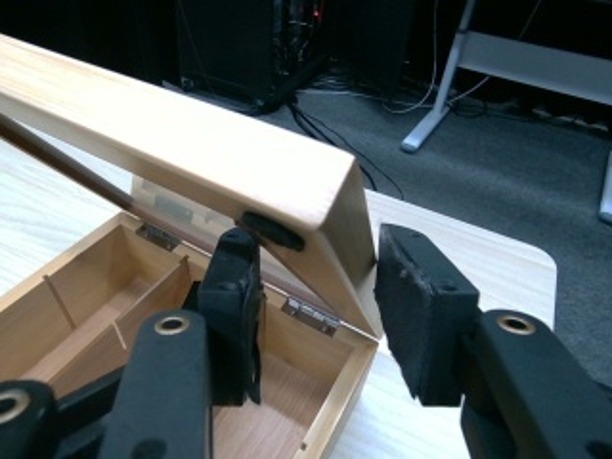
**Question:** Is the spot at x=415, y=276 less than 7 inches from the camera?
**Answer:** yes

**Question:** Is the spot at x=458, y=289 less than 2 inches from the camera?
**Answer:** no

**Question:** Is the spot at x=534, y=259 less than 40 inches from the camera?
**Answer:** yes

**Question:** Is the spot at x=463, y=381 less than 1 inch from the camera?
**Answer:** no

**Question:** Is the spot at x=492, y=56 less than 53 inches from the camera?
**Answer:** no

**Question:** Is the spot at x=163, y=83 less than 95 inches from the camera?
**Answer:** yes

